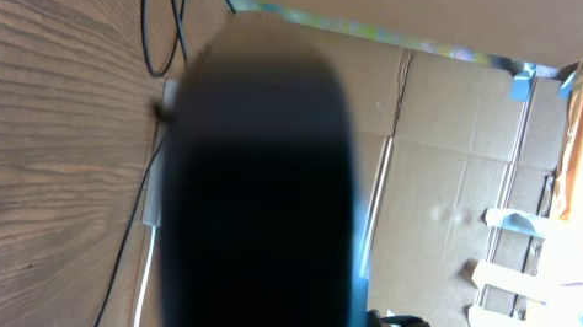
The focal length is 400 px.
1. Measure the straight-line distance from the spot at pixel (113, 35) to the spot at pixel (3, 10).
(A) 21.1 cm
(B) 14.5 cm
B
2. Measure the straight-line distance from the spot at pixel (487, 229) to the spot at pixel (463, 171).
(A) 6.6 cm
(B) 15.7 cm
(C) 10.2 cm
B
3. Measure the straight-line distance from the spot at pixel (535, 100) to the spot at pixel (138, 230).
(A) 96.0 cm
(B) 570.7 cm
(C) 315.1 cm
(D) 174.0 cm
A
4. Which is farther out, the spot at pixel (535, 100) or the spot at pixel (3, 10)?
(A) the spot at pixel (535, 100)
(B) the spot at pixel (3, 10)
A
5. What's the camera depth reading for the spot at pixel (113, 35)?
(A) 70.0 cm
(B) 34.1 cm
B
